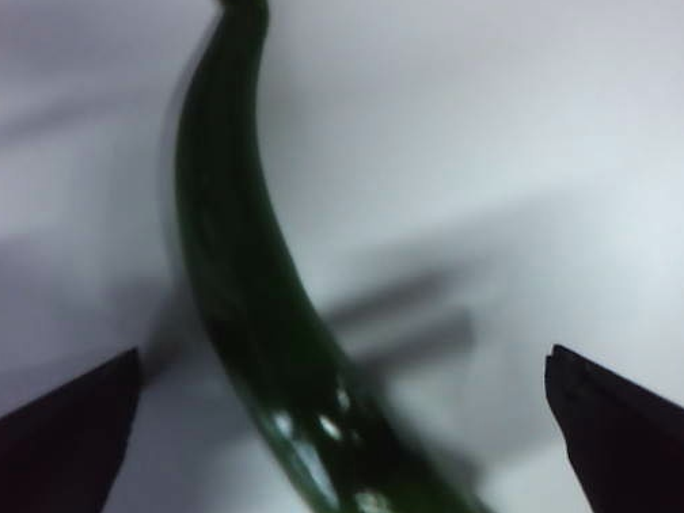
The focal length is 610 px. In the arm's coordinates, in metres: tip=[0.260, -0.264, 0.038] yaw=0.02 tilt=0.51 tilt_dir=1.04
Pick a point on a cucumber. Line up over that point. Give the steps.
Cucumber: at (261, 300)
Going straight down, the gripper lands at: (343, 369)
Offset right in the picture: about -0.020 m
Offset up in the picture: about 0.015 m
Picture right, in the arm's axes = (cos(yaw), sin(yaw)) = (cos(0.02), sin(0.02)) = (1.000, 0.020)
Picture up, in the arm's axes = (-sin(yaw), cos(yaw)) = (-0.020, 1.000)
Move = offset right * picture right + offset up * picture up = -0.020 * (1.000, 0.020) + 0.015 * (-0.020, 1.000) = (-0.020, 0.015) m
Goal = tip + move = (0.260, -0.264) + (-0.020, 0.015) = (0.240, -0.249) m
Length of the move = sqrt((-0.020)^2 + 0.015^2) = 0.025 m
Lined up before moving (within 0.02 m)? 0.025 >= 0.02, so no
